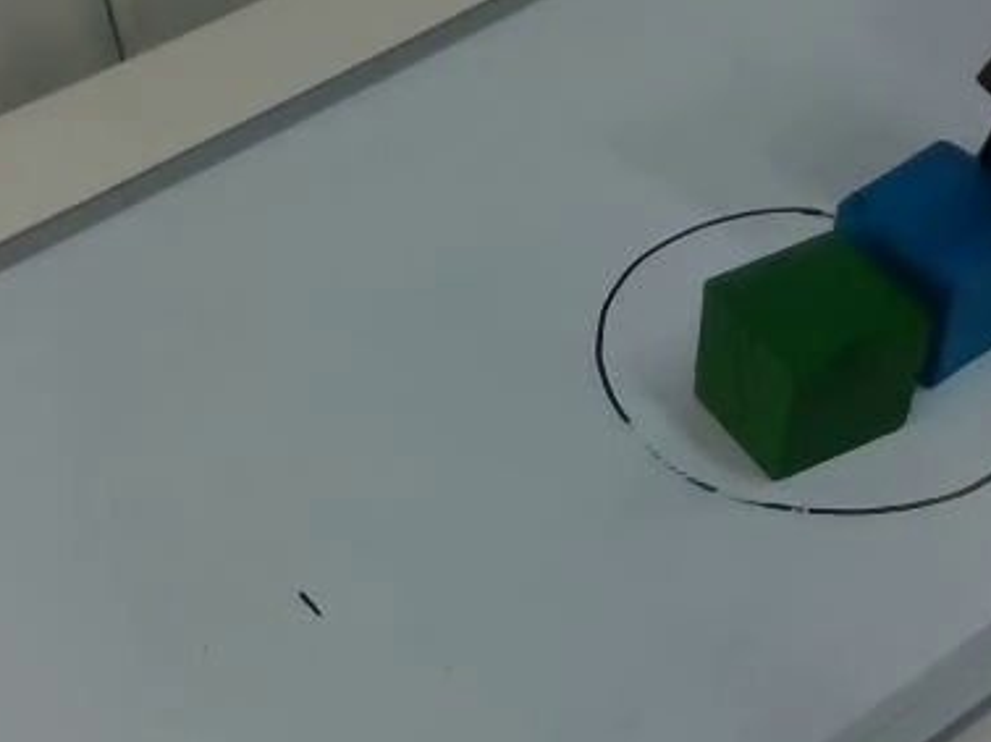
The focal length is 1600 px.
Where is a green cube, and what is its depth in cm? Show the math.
Location: (814, 339)
Edges: (701, 398), (921, 306)
Apparent size = sqrt((921 - 701)^2 + (398 - 306)^2) = 238 px
Real size ≈ 7.3 cm
Distance = focal length * real size / apparent size = 1600 * 7.3 / 238 = 49.1 cm
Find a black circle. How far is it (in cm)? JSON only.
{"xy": [766, 504], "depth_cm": 51.2}
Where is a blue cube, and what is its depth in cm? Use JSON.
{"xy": [960, 229], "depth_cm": 50.6}
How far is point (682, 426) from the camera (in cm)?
53.7
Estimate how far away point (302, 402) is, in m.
0.567
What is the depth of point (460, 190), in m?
0.636
